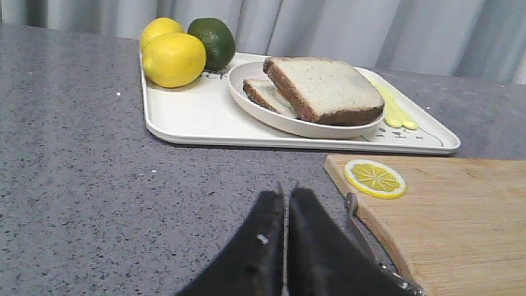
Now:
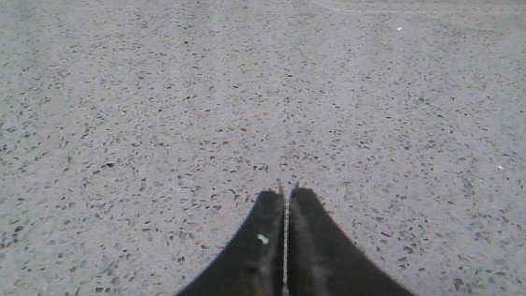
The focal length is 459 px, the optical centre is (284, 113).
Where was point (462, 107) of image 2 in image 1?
hidden
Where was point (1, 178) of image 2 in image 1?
out of view
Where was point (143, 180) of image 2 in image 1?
out of view
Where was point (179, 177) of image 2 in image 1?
out of view
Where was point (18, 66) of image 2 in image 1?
out of view
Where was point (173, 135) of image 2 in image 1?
out of view
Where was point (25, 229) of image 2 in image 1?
out of view
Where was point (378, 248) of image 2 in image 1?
out of view
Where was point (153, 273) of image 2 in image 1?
out of view
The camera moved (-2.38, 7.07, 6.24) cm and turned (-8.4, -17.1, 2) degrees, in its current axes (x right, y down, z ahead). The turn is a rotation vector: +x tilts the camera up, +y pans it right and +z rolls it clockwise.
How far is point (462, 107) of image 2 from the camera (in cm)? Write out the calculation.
Match in image 1: hidden, so can't triangulate
Estimated depth ≈ 24.6 cm
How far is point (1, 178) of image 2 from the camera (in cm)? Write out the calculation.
Match in image 1: out of view, so can't triangulate
Estimated depth ≈ 19.1 cm
